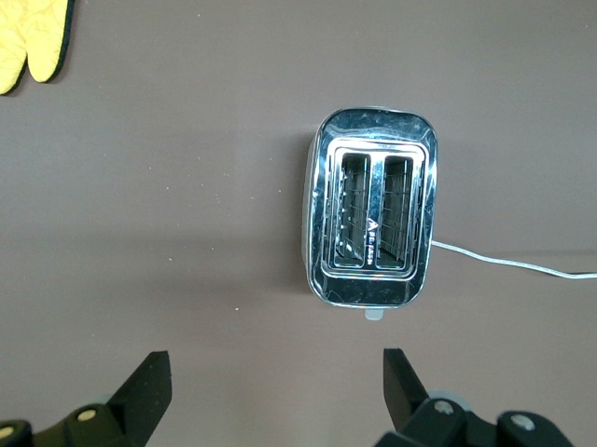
What's the camera depth reading for pixel (155,393) in centimetres?
13.5
Let me check the distance from pixel (169,88) to pixel (99,419). In centimetres, please.
58.6
Quick one: how much further out is pixel (288,336) than pixel (99,419) in centimetres?
53.9
From pixel (175,39), how far is pixel (288,336) in centimetres?
53.7
Pixel (175,39) or pixel (577,400): which one is farther away from the camera?
pixel (577,400)
is the camera less than 20 cm away from pixel (392,382)
Answer yes or no.
Yes.
How far apart, point to point, are pixel (392,382) and pixel (577,400) in centimetres?
76.9
What's the distance from my viewpoint to pixel (169,88) in centimetres?
59.2
